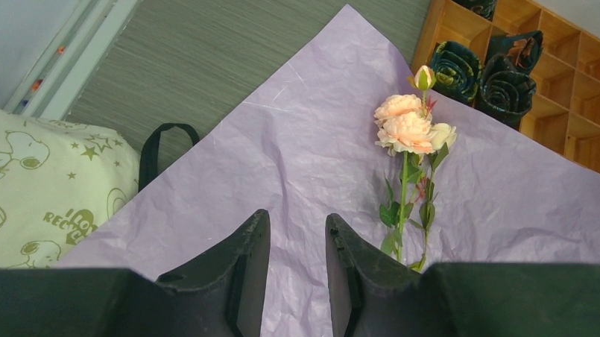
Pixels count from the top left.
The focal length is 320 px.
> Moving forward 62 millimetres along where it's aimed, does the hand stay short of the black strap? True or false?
True.
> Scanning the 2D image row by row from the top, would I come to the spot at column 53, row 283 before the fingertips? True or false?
False.
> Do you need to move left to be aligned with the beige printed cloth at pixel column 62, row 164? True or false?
True.
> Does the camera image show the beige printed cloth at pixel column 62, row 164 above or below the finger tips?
Above.
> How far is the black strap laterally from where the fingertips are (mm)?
Left by 161 millimetres.
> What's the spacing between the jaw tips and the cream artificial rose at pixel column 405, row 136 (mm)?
~287 millimetres.
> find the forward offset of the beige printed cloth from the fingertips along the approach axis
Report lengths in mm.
~111 millimetres.
